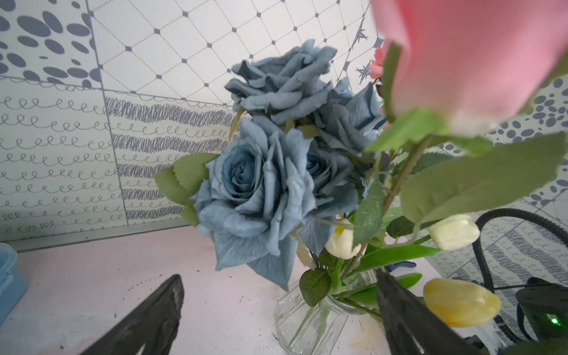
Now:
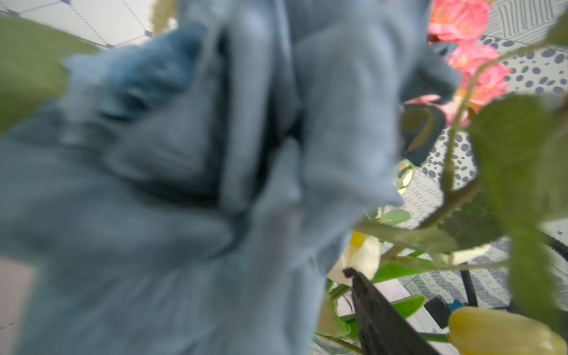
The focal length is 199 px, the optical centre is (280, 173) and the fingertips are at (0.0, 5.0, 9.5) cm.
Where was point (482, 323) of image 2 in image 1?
[441, 287]
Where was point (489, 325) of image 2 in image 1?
[445, 288]
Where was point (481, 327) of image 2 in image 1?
[441, 289]
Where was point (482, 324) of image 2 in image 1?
[441, 287]
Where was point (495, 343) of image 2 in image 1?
[447, 298]
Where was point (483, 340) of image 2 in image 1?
[440, 297]
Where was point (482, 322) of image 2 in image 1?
[441, 286]
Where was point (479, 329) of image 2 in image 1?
[439, 291]
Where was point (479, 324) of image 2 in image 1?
[440, 288]
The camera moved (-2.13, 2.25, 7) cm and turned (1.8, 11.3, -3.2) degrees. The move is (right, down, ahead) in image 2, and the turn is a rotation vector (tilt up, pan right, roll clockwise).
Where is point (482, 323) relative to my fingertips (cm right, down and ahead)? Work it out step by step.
In image 1: (441, 287)
Lens distortion: small
Without the rotation = (441, 287) rotated by (-1.8, -11.3, 3.2) degrees = (381, 288)
Shift in x = 381 - 482 = -101 px
Pixels from centre = 381 - 280 = 101 px
Depth = (focal length · move right - pixels from centre · move ahead) / shift = (199 · (-2.13) - 101 · 7) / (-101) = (-423.87 - 707) / (-101) = -1130.87 / (-101) = 11.2 cm
Right of the camera ≈ 11.4 cm
Down from the camera ≈ 7.9 cm
From the fingertips = (right, down, depth) - fingertips = (11.4, 7.9, 11.2) - (0.0, 5.0, 9.5) = (11.4, 2.9, 1.7) cm
Would the fingertips close on that exact spot? no
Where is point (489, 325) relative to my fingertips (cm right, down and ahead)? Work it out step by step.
In image 1: (445, 288)
Lens distortion: small
Without the rotation = (445, 288) rotated by (-1.8, -11.3, 3.2) degrees = (384, 289)
Shift in x = 384 - 489 = -105 px
Pixels from centre = 384 - 280 = 104 px
Depth = (focal length · move right - pixels from centre · move ahead) / shift = (199 · (-2.13) - 104 · 7) / (-105) = (-423.87 - 728) / (-105) = -1151.87 / (-105) = 11.0 cm
Right of the camera ≈ 11.6 cm
Down from the camera ≈ 7.9 cm
From the fingertips = (right, down, depth) - fingertips = (11.6, 7.9, 11.0) - (0.0, 5.0, 9.5) = (11.6, 2.9, 1.5) cm
Would the fingertips close on that exact spot? no
